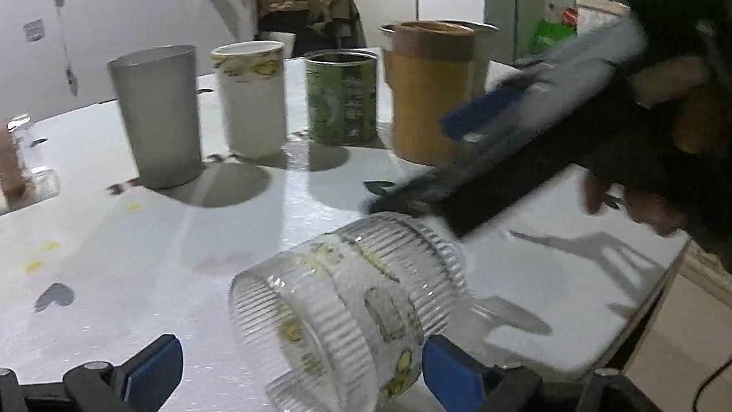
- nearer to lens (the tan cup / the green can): The tan cup
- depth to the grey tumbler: 31.9 centimeters
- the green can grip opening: 6.6 centimeters
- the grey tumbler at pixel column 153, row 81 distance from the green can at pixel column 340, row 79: 16.9 centimeters
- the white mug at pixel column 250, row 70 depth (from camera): 35.5 centimeters
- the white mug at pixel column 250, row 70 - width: 5.6 centimeters
